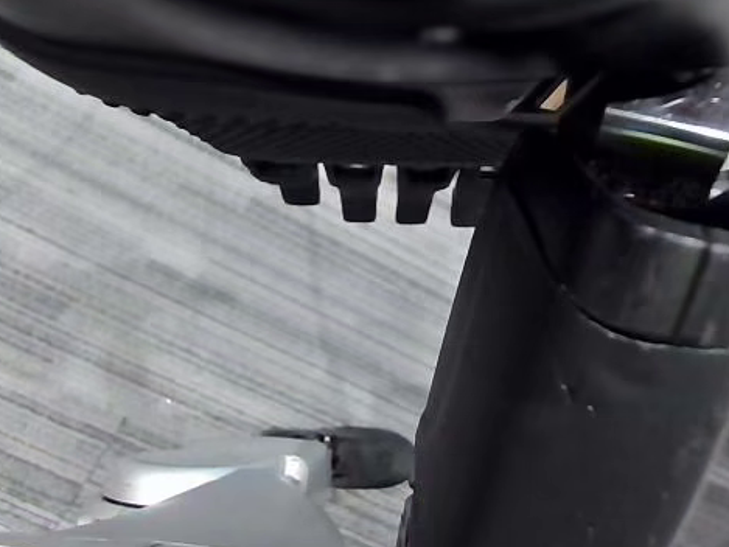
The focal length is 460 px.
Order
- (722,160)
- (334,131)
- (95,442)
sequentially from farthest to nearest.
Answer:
(95,442), (334,131), (722,160)

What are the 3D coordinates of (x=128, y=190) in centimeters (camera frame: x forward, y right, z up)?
(61.1, -28.7, 10.1)

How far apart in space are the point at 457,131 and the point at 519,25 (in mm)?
26

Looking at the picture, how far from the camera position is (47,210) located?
0.60 metres

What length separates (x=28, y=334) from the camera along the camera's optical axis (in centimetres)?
56.5

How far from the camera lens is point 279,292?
61.1 centimetres

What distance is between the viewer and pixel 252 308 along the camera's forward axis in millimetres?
600

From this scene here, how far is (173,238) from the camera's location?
604 mm

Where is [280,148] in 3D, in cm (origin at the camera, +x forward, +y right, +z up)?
(8.3, -1.4, 2.1)

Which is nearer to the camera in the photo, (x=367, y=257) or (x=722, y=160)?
(x=722, y=160)

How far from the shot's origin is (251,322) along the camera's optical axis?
1.955ft

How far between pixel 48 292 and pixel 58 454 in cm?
18.0

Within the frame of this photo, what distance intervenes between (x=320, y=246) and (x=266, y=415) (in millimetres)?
224

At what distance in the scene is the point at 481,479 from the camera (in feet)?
0.21

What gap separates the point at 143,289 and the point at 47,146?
0.21 metres

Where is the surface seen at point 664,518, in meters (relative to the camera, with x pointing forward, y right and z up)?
(0.059, 0.041, -0.033)

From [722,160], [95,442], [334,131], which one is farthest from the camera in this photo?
[95,442]

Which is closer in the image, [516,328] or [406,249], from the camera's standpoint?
[516,328]

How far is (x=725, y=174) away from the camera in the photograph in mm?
59

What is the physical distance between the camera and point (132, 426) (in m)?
0.56

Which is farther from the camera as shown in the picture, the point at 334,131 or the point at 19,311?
the point at 19,311

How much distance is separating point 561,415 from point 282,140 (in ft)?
0.20

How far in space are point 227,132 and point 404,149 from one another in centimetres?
3.0
